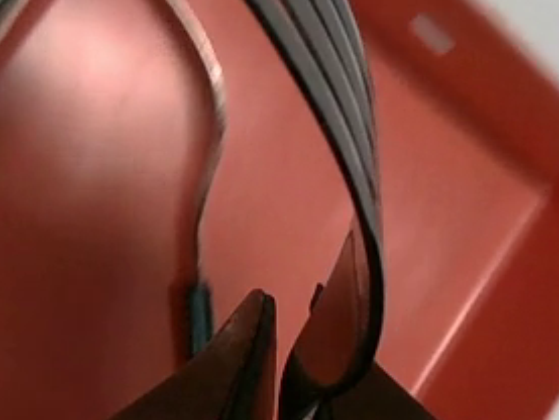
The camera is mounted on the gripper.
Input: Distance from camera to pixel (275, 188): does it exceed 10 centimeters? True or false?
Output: True
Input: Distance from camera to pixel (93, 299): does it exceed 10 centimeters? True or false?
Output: True
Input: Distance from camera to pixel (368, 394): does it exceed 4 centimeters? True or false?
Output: True
